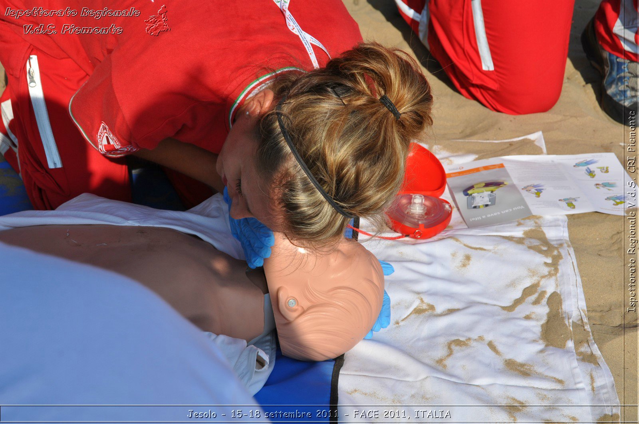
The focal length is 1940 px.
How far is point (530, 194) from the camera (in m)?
3.017
